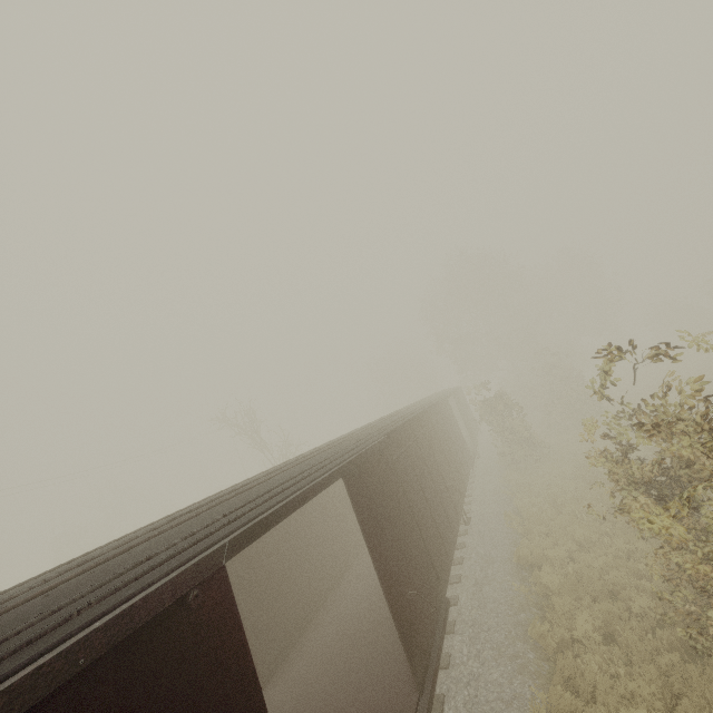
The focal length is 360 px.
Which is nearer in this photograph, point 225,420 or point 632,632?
point 632,632

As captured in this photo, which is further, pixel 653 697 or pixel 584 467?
pixel 584 467

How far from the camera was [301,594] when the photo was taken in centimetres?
865

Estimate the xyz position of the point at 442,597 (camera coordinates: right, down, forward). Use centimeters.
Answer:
(183, 512, 757)

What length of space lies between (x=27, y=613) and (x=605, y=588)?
35.1ft

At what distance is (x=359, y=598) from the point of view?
8.80 m

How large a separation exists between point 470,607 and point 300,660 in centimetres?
439

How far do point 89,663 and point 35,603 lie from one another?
3.48 ft

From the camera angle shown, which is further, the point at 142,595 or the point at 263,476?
the point at 263,476

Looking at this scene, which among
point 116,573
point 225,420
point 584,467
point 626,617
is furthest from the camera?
point 225,420

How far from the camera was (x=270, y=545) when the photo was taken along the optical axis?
8.38 metres

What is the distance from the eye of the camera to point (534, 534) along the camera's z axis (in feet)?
39.5

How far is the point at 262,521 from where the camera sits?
11.9 ft

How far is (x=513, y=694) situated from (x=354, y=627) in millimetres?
3117

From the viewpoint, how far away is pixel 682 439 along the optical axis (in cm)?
462

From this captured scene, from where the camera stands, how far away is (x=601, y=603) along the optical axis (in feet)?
26.0

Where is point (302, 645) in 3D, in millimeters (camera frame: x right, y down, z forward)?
(-1173, 6278, 7742)

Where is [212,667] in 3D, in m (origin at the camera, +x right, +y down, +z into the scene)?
(-1.11, 2.41, 2.75)

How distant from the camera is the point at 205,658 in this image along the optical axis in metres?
2.73

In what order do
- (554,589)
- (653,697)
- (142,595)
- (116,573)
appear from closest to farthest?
(142,595) → (116,573) → (653,697) → (554,589)
